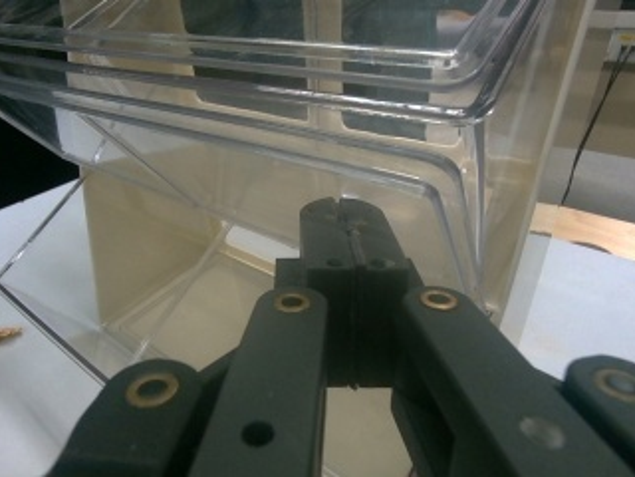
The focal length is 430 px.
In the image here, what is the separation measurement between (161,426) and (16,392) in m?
0.297

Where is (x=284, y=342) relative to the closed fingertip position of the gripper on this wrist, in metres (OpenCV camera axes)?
(-0.011, 0.009, -0.048)

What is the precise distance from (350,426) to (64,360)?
0.671ft

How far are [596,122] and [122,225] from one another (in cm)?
147.1

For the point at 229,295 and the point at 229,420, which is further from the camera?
the point at 229,295

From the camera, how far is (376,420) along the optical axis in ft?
0.806

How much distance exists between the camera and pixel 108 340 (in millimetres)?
310

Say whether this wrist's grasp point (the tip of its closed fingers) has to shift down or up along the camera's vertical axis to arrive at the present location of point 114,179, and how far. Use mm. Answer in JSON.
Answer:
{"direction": "up", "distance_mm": 47}

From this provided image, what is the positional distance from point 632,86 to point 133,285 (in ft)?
4.867

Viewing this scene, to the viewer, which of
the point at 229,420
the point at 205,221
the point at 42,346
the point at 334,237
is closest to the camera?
the point at 229,420

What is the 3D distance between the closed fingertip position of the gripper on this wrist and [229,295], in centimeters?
24.5

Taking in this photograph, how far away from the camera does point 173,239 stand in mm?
351

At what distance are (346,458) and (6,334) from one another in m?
0.267

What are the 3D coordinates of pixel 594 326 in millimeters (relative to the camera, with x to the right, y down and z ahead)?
(193, 62, 303)

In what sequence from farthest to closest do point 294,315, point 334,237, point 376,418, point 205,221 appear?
1. point 205,221
2. point 376,418
3. point 334,237
4. point 294,315

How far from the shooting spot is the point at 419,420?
72mm

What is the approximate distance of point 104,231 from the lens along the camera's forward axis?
29.9cm

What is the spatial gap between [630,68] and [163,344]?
1484 millimetres

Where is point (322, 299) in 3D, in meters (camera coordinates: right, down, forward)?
(0.001, 0.011, 0.076)

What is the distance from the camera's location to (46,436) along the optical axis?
24.9cm

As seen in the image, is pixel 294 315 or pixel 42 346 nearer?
pixel 294 315

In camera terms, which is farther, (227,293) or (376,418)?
(227,293)

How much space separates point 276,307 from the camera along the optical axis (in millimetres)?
74

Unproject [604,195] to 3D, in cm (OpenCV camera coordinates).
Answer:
(96.9, -14.4, 147.4)

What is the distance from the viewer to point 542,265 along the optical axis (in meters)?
0.355

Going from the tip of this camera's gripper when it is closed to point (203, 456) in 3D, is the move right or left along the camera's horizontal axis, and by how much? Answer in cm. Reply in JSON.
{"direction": "left", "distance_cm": 1.8}

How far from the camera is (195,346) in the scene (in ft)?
0.976
